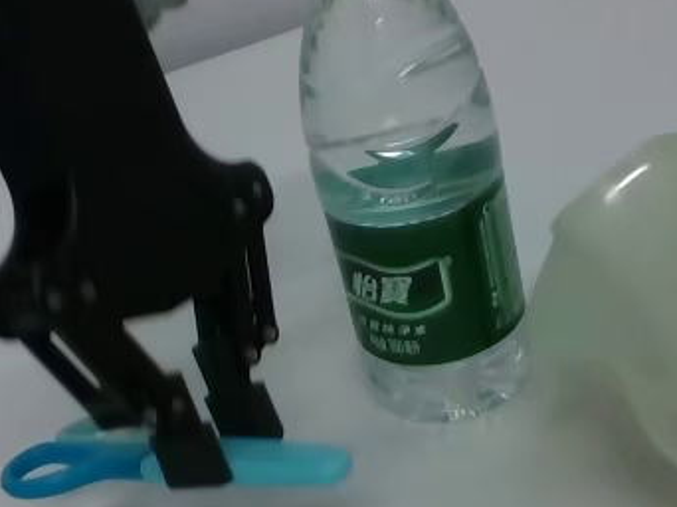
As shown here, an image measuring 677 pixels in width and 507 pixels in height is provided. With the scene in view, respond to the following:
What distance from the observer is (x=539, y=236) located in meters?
0.497

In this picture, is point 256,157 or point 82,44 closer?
point 82,44

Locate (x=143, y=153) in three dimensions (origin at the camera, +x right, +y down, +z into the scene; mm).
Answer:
(-47, -24, 295)

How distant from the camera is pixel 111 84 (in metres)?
0.289

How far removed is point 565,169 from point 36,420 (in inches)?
10.01

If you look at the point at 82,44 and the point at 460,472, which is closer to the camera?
the point at 82,44

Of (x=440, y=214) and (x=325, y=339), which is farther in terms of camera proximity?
(x=325, y=339)

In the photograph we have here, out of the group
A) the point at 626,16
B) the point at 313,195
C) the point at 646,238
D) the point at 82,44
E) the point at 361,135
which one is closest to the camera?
the point at 82,44

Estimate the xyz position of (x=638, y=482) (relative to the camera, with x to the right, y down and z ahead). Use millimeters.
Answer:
(91, 70, 360)

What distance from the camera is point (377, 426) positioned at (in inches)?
16.22

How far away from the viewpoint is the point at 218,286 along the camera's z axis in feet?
1.050

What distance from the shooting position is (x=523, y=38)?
2.253ft

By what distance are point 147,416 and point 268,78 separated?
0.440 meters

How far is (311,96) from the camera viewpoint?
36.2cm

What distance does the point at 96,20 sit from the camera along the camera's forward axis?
286 millimetres

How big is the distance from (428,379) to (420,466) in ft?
0.094

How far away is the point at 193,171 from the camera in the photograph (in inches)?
11.95

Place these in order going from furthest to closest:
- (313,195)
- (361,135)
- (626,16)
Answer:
(626,16) > (313,195) > (361,135)

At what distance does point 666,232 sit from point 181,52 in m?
0.447

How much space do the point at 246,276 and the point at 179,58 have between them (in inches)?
19.08

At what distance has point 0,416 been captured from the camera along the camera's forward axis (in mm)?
470

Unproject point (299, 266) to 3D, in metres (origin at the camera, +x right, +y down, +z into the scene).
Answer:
(-0.017, 0.006, 0.521)

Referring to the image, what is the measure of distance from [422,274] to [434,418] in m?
0.060
